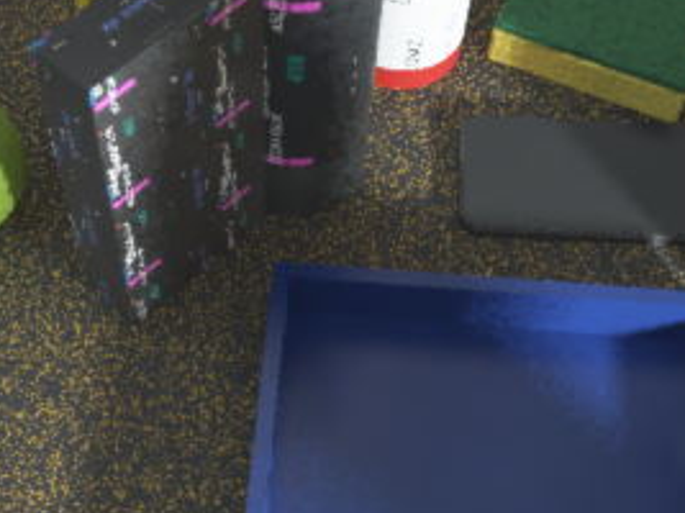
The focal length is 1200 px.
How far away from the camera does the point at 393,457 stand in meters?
0.550

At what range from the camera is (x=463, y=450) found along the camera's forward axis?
1.817 ft

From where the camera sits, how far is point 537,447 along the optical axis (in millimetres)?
557

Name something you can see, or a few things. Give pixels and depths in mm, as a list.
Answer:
- phone (614, 183): 639 mm
- sponge (606, 29): 671 mm

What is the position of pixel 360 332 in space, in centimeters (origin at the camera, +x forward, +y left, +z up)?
(58.7, -0.9, -3.7)

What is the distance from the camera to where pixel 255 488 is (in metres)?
0.505

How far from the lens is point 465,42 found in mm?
701

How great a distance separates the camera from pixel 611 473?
1.808 ft

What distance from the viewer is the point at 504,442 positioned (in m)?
0.557

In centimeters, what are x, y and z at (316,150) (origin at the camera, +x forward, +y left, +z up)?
(58.6, 1.3, 5.0)

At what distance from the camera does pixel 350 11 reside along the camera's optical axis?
20.50 inches
